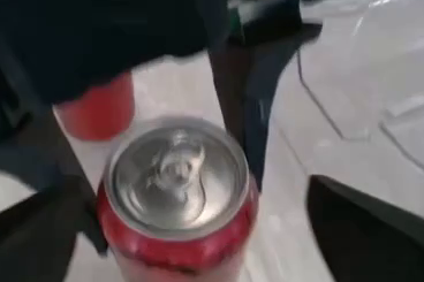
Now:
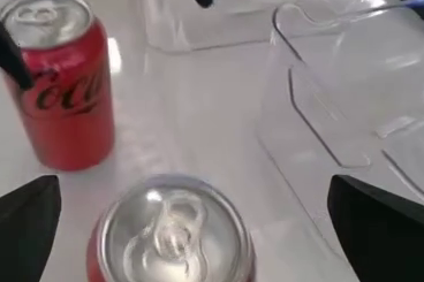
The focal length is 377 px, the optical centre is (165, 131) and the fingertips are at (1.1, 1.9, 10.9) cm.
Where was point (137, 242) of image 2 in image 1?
[143, 176]
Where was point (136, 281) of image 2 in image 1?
[141, 207]
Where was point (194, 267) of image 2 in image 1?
[193, 199]
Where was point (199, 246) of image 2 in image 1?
[200, 179]
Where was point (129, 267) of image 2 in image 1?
[135, 196]
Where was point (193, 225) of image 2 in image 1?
[196, 160]
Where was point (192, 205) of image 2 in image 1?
[195, 143]
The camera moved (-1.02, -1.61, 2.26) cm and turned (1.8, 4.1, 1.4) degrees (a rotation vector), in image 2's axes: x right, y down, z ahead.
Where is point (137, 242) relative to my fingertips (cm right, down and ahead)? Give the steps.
Match in image 1: (143, 176)
Lens distortion: small
Without the rotation = (143, 176) rotated by (-1.8, -4.1, -1.4) degrees = (117, 189)
Parallax in y = 189 - 242 = -53 px
Pixels from centre = 189 - 131 = 58 px
Depth = (focal length · move down - pixels from centre · move ahead) / parallax = (377 · (-1.61) - 58 · 2.26) / (-53) = (-606.97 - 131.08) / (-53) = -738.05 / (-53) = 13.9 cm
Right of the camera = (x - centre x) · depth / focal length = (137 - 165) · 13.9 / 377 = -1.0 cm
Down from the camera = (y - centre y) · depth / focal length = (242 - 131) · 13.9 / 377 = 4.1 cm
Offset = (right, down, depth) - fingertips = (-1.0, 4.1, 13.9) - (1.1, 1.9, 10.9) = (-2.1, 2.2, 3.0) cm
If I closed now, would that point be between the fingertips? no
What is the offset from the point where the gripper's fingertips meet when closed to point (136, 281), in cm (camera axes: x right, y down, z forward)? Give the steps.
Match in image 1: (141, 207)
Lens distortion: small
Without the rotation = (141, 207) rotated by (-1.8, -4.1, -1.4) degrees = (116, 221)
Parallax in y = 221 - 281 = -60 px
Pixels from centre = 221 - 131 = 90 px
Depth = (focal length · move down - pixels from centre · move ahead) / parallax = (377 · (-1.61) - 90 · 2.26) / (-60) = (-606.97 - 203.4) / (-60) = -810.37 / (-60) = 13.5 cm
Right of the camera = (x - centre x) · depth / focal length = (136 - 165) · 13.5 / 377 = -1.0 cm
Down from the camera = (y - centre y) · depth / focal length = (281 - 131) · 13.5 / 377 = 5.4 cm
Offset = (right, down, depth) - fingertips = (-1.0, 5.4, 13.5) - (1.1, 1.9, 10.9) = (-2.1, 3.5, 2.6) cm
If I closed now, would that point be between the fingertips? no
